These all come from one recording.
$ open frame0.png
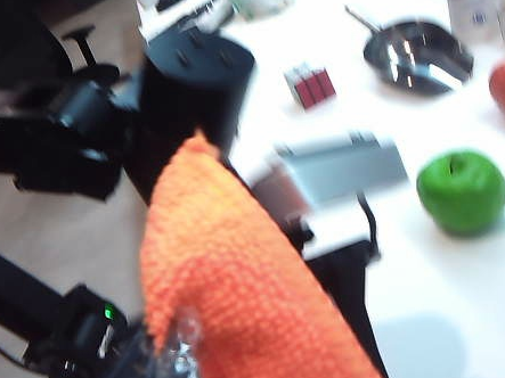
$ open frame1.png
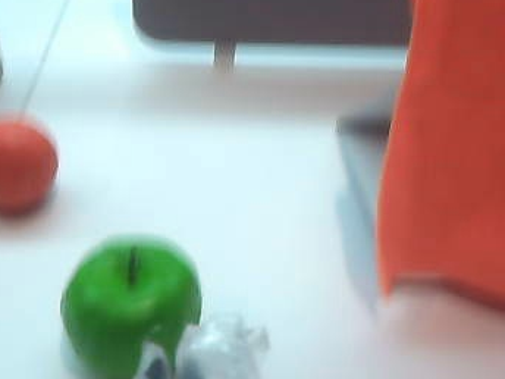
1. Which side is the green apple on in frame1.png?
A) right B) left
B
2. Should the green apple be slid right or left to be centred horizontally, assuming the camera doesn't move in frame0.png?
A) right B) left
B
